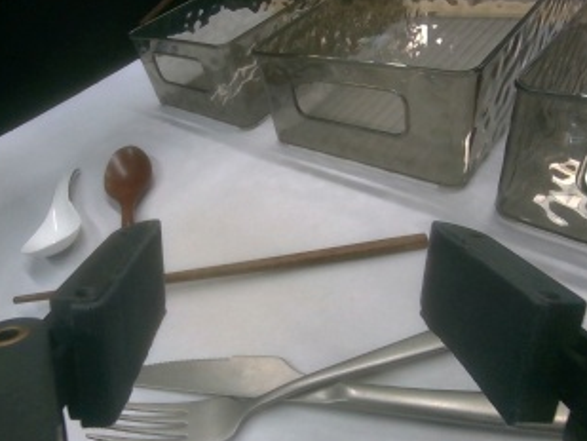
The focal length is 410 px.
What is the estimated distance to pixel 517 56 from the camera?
0.816 feet

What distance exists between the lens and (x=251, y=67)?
334 mm

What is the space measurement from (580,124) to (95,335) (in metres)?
0.195

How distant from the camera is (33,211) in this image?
33.4 cm

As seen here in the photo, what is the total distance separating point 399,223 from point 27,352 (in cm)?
21.7

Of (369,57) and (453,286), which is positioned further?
(369,57)

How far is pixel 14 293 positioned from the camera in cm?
26.6

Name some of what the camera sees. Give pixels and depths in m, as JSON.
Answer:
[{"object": "white spoon", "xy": [54, 227], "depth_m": 0.299}, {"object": "steel fork", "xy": [253, 409], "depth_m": 0.178}, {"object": "brown spoon", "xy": [126, 177], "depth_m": 0.315}]

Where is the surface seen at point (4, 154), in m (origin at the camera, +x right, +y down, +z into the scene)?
(-0.320, -0.073, 0.428)

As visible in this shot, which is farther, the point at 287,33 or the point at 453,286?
the point at 287,33

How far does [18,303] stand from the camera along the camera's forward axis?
0.259 meters

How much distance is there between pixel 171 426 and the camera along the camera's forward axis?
17.8cm

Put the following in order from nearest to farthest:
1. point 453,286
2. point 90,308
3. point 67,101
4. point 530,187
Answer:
point 90,308 → point 453,286 → point 530,187 → point 67,101

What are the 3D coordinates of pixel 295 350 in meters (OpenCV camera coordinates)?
(0.000, 0.063, 0.201)

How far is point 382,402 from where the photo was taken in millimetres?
172

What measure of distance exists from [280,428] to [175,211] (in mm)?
175

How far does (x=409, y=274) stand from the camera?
22.2 centimetres

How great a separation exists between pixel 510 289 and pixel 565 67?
216 mm
